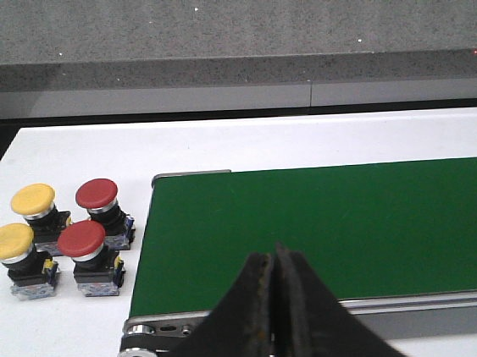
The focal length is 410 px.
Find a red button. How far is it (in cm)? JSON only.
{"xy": [97, 194], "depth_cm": 39.1}
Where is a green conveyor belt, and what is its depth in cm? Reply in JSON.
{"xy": [417, 227], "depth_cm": 36.4}
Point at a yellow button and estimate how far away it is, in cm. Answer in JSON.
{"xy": [35, 198], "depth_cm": 38.8}
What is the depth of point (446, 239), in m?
0.354
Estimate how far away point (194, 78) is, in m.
0.553
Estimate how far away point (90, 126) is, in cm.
59.0
